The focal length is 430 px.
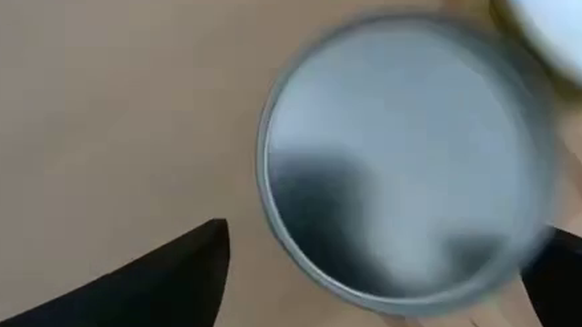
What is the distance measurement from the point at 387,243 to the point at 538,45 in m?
0.06

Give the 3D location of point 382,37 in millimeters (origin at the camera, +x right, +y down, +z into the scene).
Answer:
(20, -28, 93)

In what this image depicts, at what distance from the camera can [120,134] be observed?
19.3 cm

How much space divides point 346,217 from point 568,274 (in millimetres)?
46

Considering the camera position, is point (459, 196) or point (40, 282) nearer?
point (459, 196)

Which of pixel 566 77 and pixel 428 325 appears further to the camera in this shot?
pixel 428 325

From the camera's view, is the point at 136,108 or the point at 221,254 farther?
the point at 136,108

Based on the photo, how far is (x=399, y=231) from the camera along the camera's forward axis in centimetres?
8.6

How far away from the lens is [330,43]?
0.09 metres

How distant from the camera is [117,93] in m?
0.20

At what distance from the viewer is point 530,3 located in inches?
3.86

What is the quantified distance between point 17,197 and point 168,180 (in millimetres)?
61

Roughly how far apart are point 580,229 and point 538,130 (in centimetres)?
18.8

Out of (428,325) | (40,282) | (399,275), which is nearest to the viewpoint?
(399,275)

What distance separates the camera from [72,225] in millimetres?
190

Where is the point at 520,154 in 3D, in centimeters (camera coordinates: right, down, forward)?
(5.0, -0.2, 8.9)

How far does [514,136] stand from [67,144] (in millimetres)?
177

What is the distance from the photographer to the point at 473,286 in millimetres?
87

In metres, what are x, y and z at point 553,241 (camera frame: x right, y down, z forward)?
(0.056, 0.017, 0.086)

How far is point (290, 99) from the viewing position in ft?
0.30

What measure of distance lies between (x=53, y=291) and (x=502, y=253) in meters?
0.18

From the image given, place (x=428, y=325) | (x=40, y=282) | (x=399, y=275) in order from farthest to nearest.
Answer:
(x=428, y=325) → (x=40, y=282) → (x=399, y=275)

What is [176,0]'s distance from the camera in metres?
0.20
